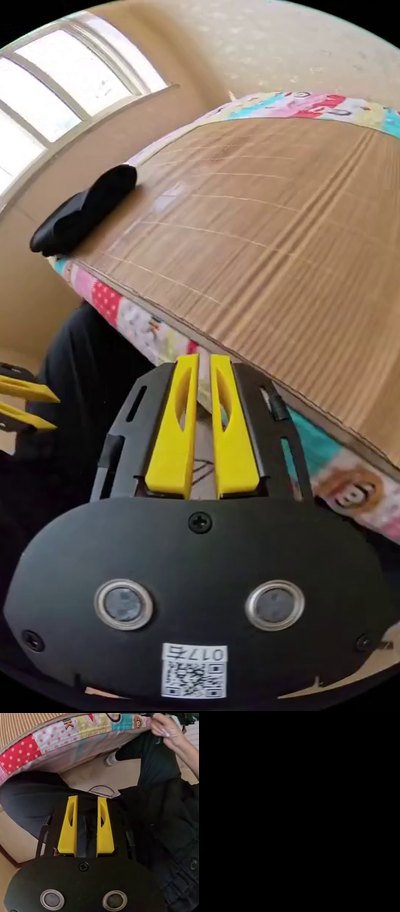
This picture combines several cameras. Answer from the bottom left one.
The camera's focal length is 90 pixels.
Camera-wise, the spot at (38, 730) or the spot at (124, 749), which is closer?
the spot at (38, 730)
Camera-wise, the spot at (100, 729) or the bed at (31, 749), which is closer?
the bed at (31, 749)
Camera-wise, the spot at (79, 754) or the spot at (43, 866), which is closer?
the spot at (43, 866)
